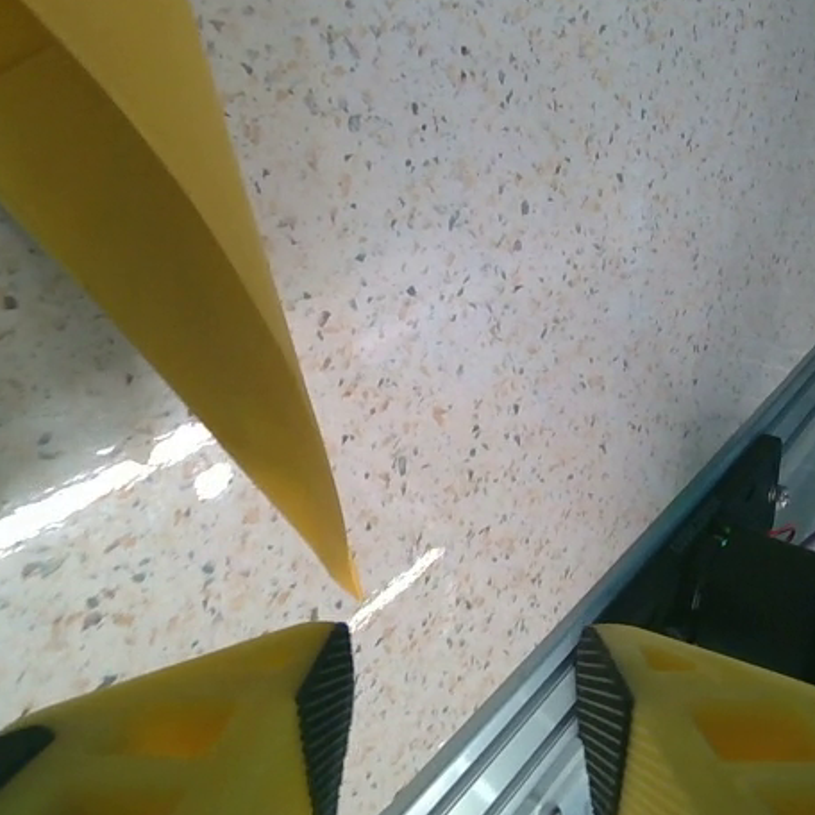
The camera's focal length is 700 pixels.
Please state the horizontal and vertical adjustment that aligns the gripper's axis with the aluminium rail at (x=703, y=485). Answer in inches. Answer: Move the gripper 4.6 in to the right and 4.7 in down.
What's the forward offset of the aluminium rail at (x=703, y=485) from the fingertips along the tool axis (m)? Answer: Approx. 0.222 m.
